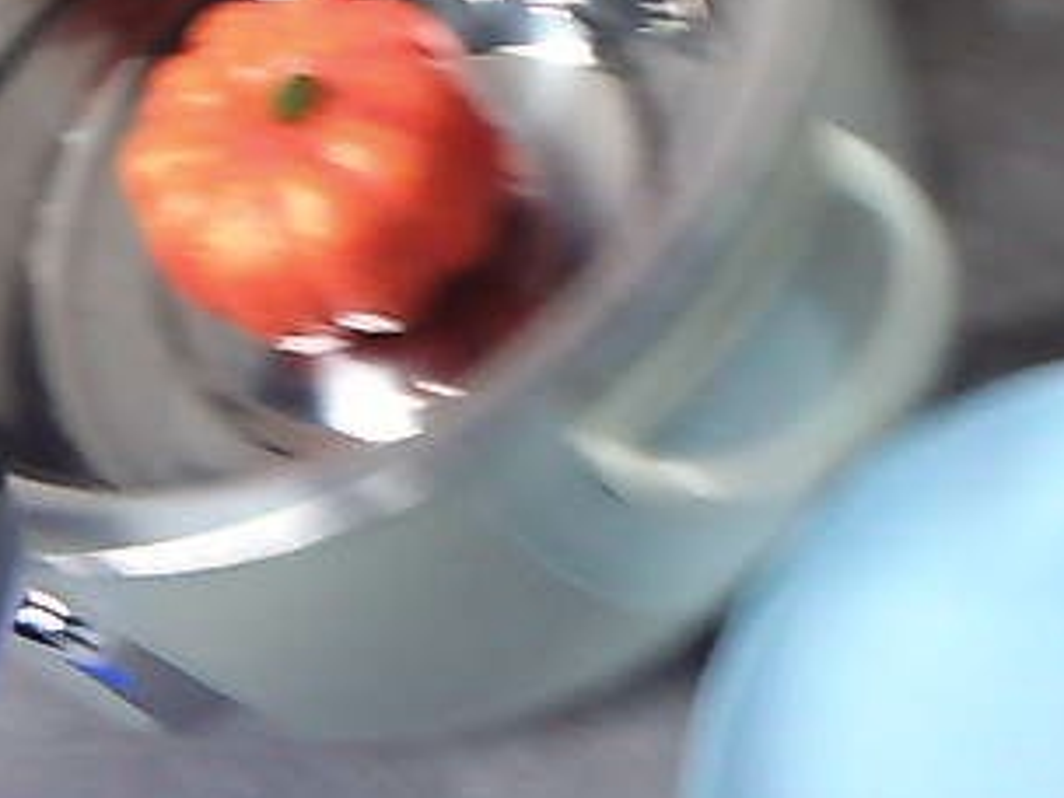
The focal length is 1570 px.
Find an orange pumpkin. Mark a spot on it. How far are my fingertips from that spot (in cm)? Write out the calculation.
Where the fingertips would meet: at (572, 499), depth ≈ 13.4 cm
Orange pumpkin: at (309, 162), depth ≈ 32.1 cm
Ahead = object depth - fingertip depth = 32.1 - 13.4 = 18.7 cm
Right of the fingertips ≈ -5.4 cm
Down from the fingertips ≈ -3.2 cm
Total distance = √(ahead² + right² + down²) = √(18.7² + (-5.4)² + (-3.2)²) = 19.7 cm
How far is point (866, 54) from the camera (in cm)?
29.2
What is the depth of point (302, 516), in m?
0.249
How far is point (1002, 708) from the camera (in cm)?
33.0
